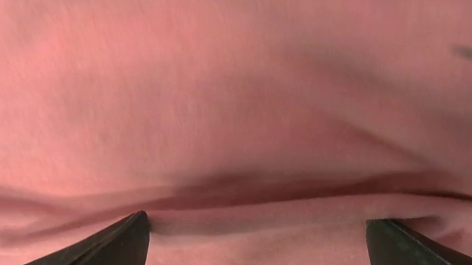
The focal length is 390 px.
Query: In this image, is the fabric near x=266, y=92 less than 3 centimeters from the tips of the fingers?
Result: Nope.
